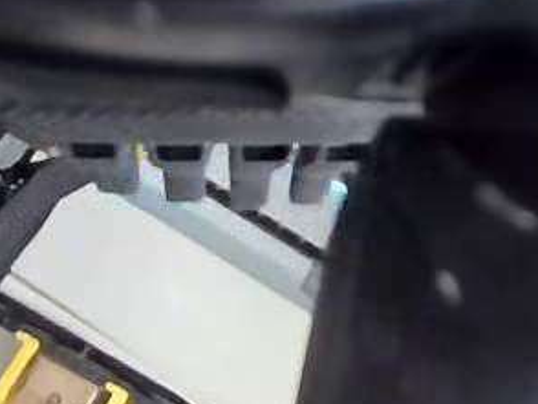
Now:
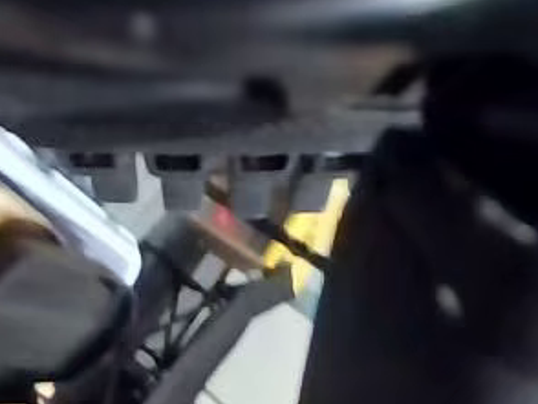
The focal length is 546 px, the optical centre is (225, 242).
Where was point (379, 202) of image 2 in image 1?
on the gripper
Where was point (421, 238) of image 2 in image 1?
on the gripper
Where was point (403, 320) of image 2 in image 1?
on the gripper
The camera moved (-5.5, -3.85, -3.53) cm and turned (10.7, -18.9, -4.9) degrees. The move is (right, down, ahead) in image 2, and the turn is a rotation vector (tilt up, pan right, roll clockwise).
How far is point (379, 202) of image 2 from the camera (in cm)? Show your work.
Match in image 1: it moves with the camera, so can't triangulate
Depth by eye ≈ 5.5 cm
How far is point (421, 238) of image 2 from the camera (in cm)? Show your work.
Match in image 1: it moves with the camera, so can't triangulate
Depth by eye ≈ 5.0 cm
